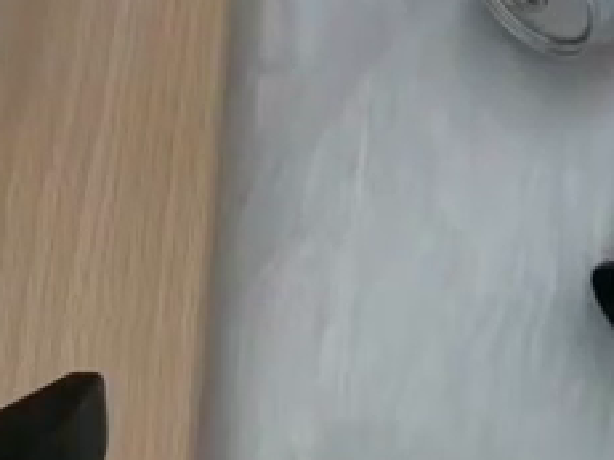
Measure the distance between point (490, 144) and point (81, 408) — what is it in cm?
22.9

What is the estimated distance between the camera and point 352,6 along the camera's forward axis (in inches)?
12.51

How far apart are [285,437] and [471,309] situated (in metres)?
0.07

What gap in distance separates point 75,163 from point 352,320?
0.10m

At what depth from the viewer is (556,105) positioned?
30.3 centimetres

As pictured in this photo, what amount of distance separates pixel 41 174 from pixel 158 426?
0.08 metres

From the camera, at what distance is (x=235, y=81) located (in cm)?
31.2

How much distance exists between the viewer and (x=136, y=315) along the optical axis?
0.791 feet

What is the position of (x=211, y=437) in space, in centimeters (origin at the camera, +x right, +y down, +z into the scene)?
(-3.1, 6.7, 27.7)

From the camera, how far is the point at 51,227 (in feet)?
0.82

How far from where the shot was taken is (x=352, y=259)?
11.47 inches

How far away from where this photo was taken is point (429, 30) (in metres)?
0.31

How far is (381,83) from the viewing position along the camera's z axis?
12.16 inches

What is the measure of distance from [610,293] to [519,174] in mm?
52

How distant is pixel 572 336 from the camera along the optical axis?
28.0cm

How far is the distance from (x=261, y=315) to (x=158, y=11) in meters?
0.10

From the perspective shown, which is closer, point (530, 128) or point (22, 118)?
point (22, 118)

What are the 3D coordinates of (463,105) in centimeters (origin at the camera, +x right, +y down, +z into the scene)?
(5.5, -4.4, 30.5)

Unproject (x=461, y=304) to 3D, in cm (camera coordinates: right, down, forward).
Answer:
(5.1, 2.5, 28.5)
